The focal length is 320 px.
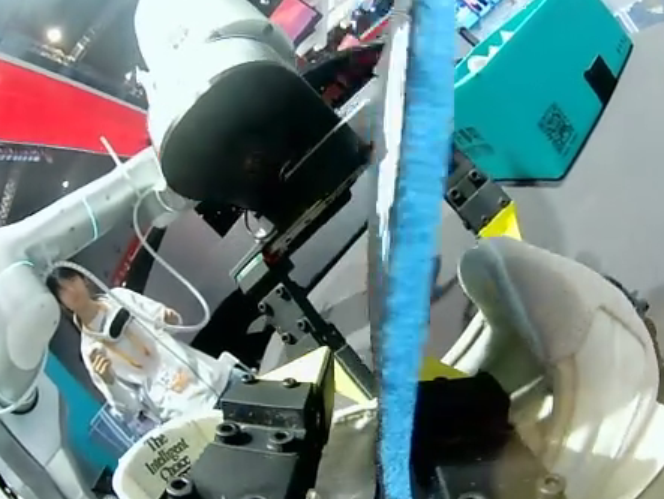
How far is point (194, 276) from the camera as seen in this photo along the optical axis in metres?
2.593

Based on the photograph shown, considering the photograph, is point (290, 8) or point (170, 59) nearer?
point (170, 59)

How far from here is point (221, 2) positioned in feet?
0.522

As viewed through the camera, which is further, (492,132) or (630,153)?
(492,132)

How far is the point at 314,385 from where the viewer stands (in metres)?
0.089

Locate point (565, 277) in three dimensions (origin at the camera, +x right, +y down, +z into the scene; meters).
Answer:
(0.064, 0.009, 0.070)

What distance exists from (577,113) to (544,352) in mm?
318

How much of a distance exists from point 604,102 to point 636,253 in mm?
238

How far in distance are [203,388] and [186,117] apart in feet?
4.488

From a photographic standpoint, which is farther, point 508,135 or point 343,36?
point 343,36

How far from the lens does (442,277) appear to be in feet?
1.164

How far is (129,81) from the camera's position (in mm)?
4273

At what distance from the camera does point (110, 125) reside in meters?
4.426

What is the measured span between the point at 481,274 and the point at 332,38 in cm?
687.0

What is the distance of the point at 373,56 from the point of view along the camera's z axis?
7.552 ft

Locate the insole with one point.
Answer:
(411, 189)

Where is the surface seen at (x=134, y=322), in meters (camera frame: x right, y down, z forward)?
(-0.877, 0.328, 1.181)

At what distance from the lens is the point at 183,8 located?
0.528 feet
